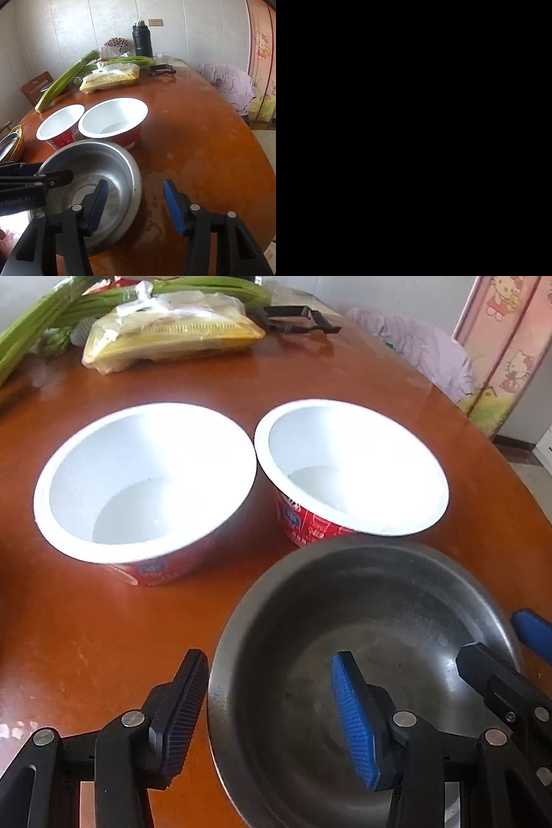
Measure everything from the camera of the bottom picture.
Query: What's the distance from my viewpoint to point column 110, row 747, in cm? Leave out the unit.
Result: 6.1
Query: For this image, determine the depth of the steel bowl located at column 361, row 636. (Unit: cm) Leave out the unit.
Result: 15.4
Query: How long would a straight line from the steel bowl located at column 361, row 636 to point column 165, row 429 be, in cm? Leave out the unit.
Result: 15.9
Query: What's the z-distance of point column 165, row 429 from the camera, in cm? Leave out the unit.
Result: 16.8
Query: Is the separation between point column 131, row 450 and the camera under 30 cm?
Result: yep
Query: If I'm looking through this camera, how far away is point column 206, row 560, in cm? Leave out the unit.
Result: 17.2
